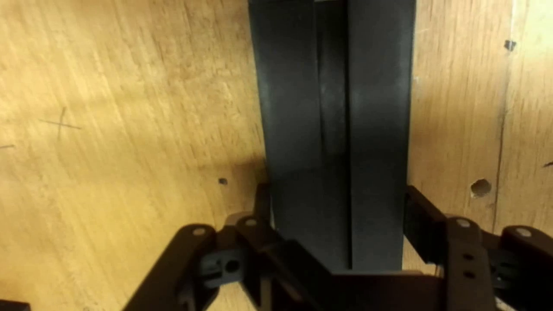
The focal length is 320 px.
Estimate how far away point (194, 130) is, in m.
0.156
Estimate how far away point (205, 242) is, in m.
0.106
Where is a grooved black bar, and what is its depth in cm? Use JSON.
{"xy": [381, 18], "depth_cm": 12.6}
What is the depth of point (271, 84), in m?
0.136
